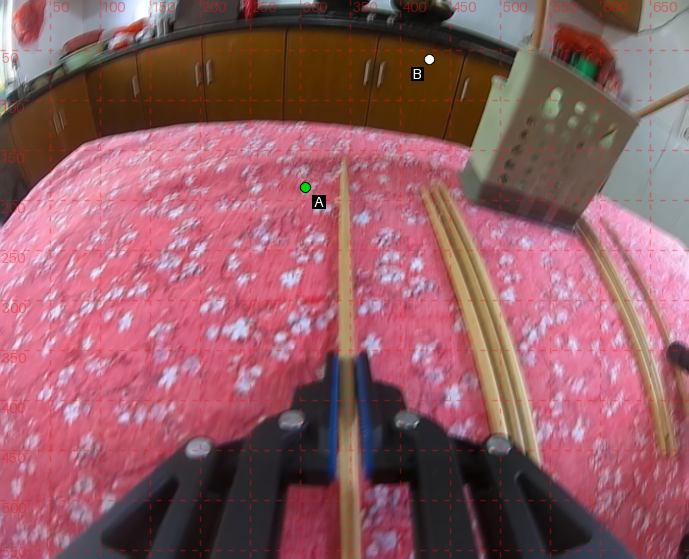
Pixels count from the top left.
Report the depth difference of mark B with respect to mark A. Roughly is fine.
30 in.
